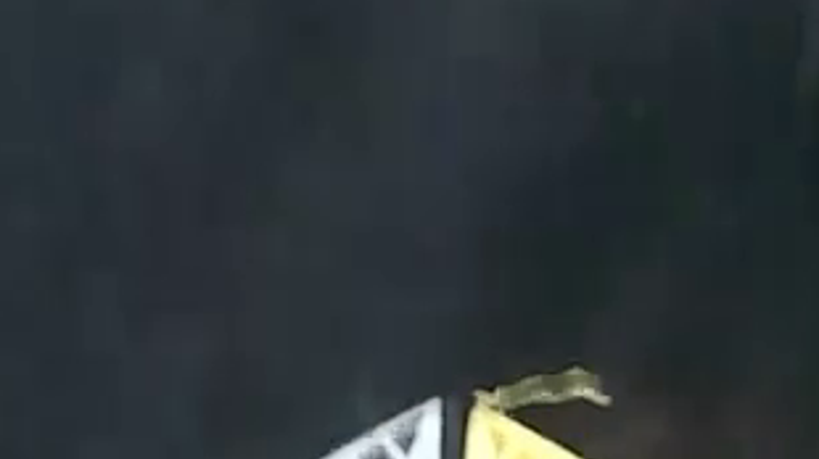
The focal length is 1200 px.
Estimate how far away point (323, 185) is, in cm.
19.2
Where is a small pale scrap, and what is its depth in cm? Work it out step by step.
Pixel: (545, 394)
Opposite edges: (476, 394), (603, 386)
Size in the image = sqrt((603 - 476)**2 + (394 - 386)**2) = 127 px
Actual size ~ 1.8 cm
Distance from the camera = focal length * actual size / size in the image = 1200 * 1.8 / 127 = 17.0 cm
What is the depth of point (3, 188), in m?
0.20
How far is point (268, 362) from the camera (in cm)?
18.2
